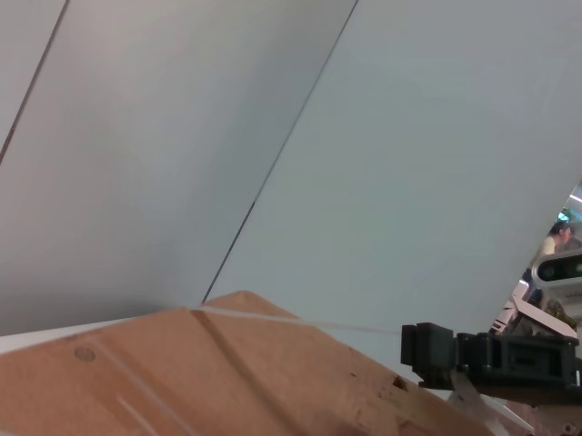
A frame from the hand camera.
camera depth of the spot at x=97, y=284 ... 0.809 meters
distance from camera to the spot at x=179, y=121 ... 0.777 meters
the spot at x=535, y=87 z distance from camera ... 0.792 meters
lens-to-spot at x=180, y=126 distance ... 0.783 meters
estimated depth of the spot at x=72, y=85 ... 0.639 meters
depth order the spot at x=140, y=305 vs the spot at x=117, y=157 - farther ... The spot at x=140, y=305
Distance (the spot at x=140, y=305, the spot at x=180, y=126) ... 0.305 meters
